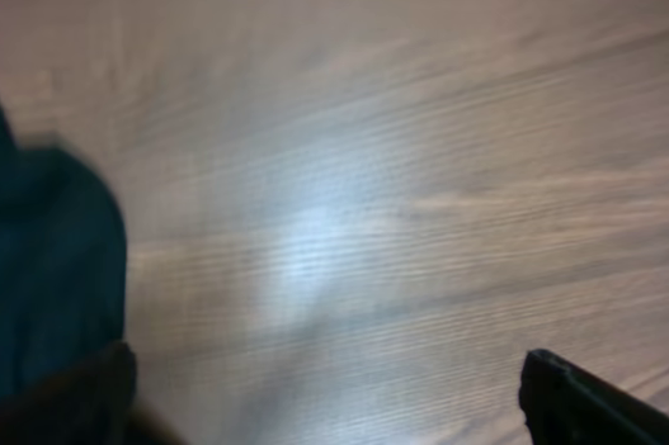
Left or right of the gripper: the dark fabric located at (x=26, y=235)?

left

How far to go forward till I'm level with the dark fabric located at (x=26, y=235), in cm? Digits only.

14.3

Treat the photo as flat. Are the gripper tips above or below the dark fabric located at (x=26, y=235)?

below

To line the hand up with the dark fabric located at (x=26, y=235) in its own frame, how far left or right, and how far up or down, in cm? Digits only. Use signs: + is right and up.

[-18.1, -4.4]

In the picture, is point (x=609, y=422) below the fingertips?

yes

